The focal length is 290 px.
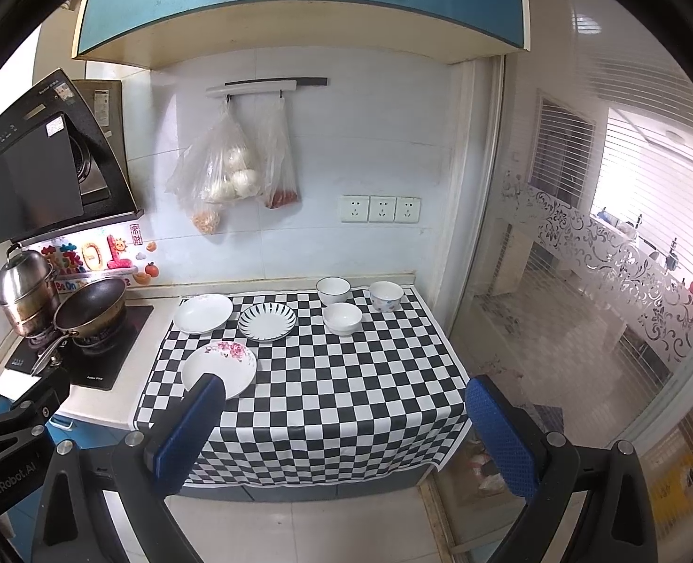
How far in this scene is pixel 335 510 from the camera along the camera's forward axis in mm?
940

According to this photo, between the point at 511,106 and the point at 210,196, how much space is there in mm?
806

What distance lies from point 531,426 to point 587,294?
529 millimetres

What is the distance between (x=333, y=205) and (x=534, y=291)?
62.5cm

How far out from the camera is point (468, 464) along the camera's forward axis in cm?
78.0

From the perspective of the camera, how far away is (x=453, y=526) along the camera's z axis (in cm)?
78.3

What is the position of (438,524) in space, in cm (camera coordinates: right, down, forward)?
(38.9, 100.7, 84.5)

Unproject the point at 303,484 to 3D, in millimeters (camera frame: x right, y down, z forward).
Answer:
(-126, 595, 693)

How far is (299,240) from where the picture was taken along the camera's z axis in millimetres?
931

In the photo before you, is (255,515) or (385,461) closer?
(385,461)

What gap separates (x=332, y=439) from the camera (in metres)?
0.569

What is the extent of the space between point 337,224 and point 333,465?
2.332 ft

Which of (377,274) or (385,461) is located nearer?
(385,461)

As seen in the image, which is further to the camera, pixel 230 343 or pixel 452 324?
pixel 452 324

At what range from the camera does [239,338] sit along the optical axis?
30.91 inches

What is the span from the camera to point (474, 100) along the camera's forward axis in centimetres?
61.6

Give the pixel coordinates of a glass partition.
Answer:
[604,303]

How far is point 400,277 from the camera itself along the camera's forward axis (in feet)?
3.460
